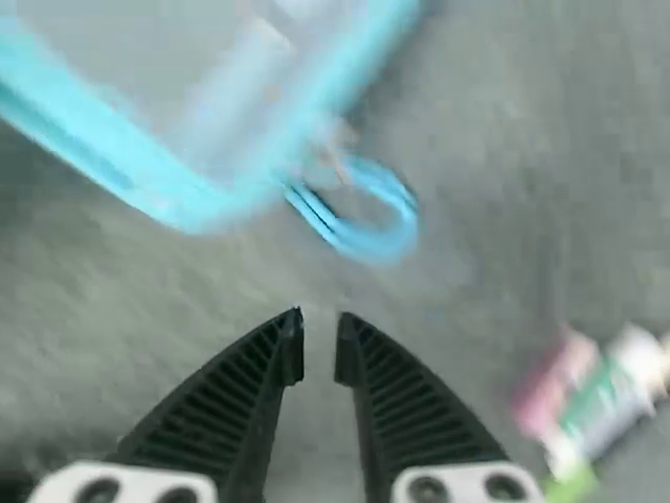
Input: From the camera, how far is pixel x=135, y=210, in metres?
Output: around 0.229 m
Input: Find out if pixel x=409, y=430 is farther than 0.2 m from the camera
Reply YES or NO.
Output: NO
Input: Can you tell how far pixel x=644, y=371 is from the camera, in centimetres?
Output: around 26.6 cm
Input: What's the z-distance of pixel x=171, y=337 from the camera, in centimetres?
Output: around 24.2 cm
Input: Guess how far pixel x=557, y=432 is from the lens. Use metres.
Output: around 0.266 m
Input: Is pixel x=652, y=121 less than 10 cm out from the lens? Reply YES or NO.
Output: NO
